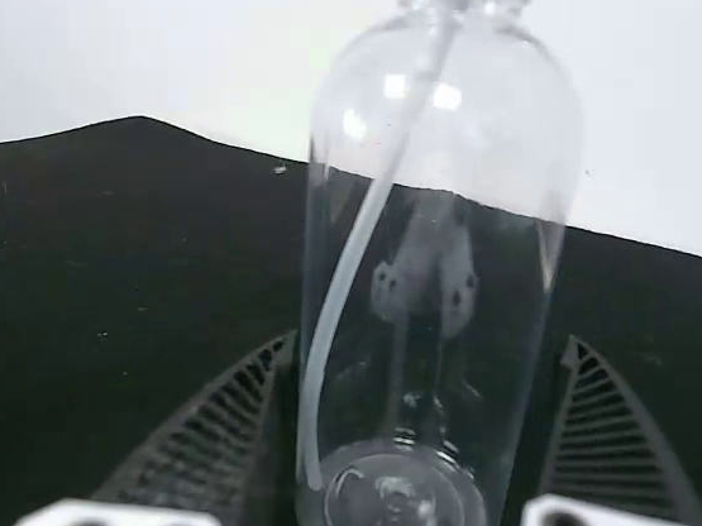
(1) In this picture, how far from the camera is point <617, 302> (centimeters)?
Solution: 23 centimeters
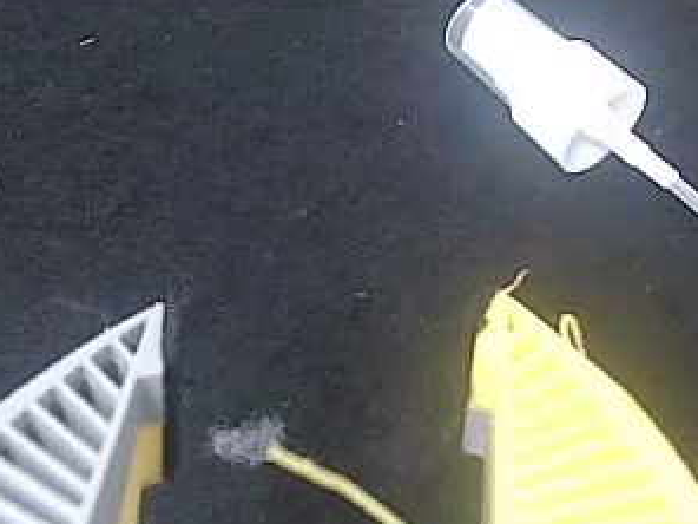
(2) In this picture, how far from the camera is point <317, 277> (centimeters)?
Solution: 20 centimeters
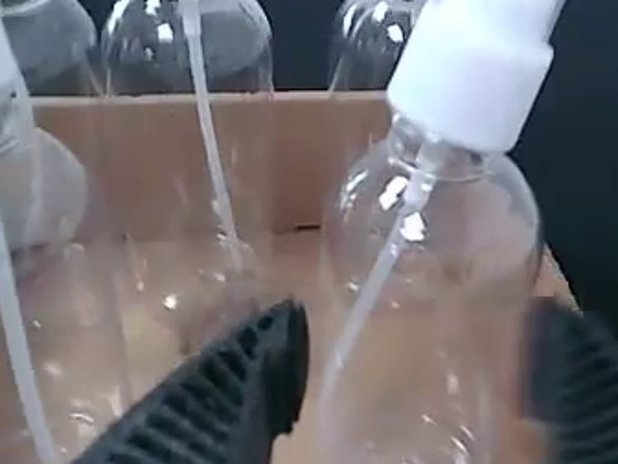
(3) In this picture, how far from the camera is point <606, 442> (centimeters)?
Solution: 10 centimeters
